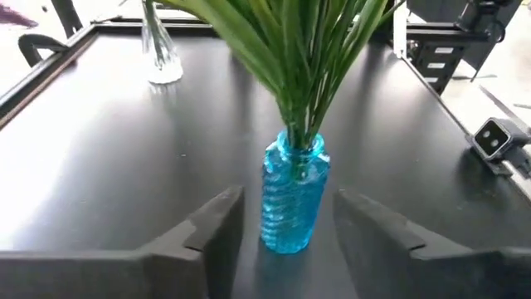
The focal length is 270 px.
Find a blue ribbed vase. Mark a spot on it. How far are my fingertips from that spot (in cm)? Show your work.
Where the fingertips would meet: pixel (292, 198), depth ≈ 11.0 cm
Blue ribbed vase: pixel (295, 199), depth ≈ 21.1 cm
Forward = object depth - fingertip depth = 21.1 - 11.0 = 10.1 cm
Right of the fingertips ≈ 1.2 cm
Down from the fingertips ≈ 1.9 cm
Distance = sqrt(forward^2 + right^2 + down^2) = sqrt(10.1^2 + 1.2^2 + 1.9^2) = 10.3 cm
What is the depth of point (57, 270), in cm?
3.3
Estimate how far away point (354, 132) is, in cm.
42.2
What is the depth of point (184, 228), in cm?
6.7
